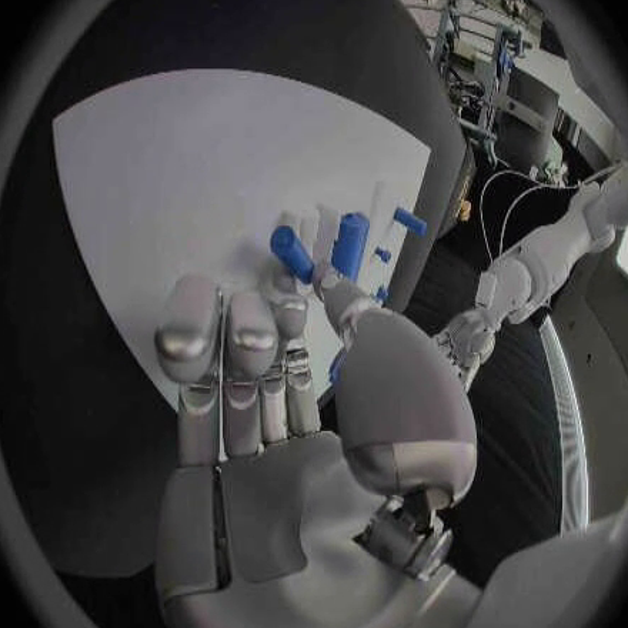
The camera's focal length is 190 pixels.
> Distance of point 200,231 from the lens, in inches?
3.4 inches.
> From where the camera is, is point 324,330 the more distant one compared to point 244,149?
Yes.
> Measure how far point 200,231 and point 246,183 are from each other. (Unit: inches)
1.2 inches.
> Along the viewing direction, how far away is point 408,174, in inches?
8.4 inches.
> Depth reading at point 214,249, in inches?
3.8 inches.
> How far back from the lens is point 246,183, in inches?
3.6 inches.
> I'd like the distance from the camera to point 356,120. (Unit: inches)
4.6 inches.
